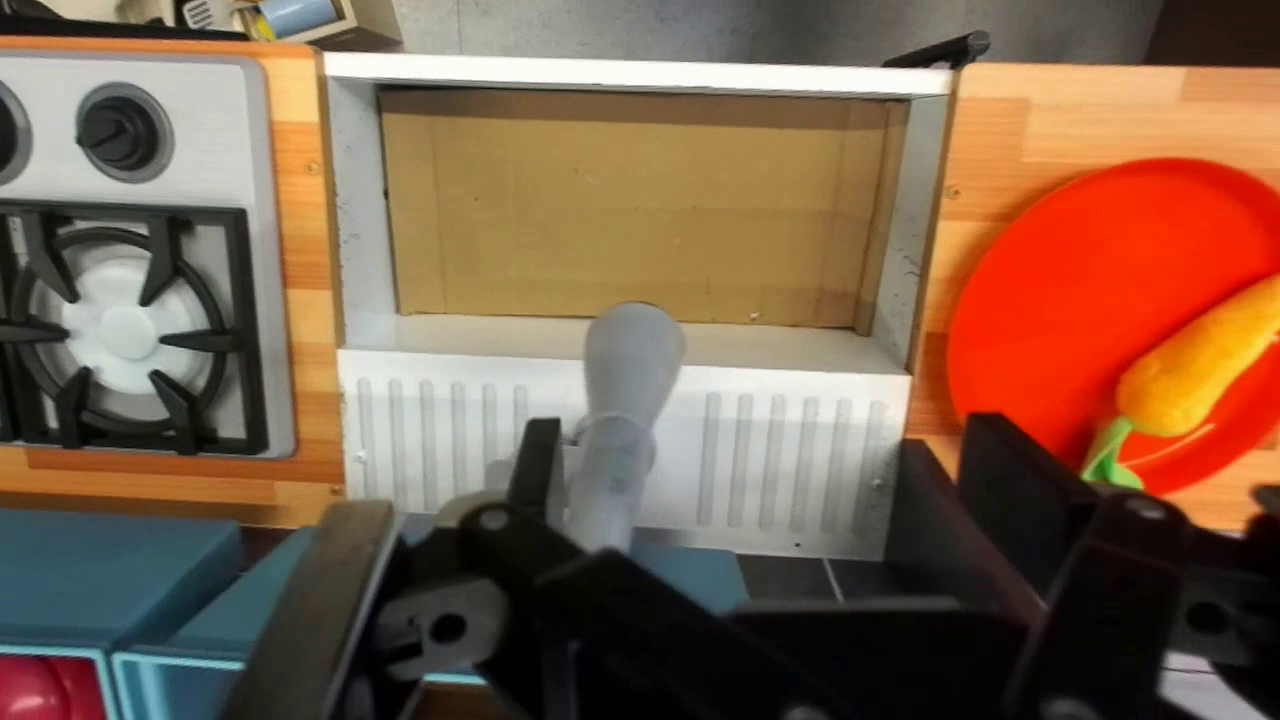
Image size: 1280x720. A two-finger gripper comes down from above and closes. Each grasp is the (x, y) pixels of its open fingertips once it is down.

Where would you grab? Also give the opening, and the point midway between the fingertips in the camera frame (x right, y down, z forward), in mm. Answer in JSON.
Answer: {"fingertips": [[72, 132], [175, 133]], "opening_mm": 53, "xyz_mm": [-259, -114, 370]}

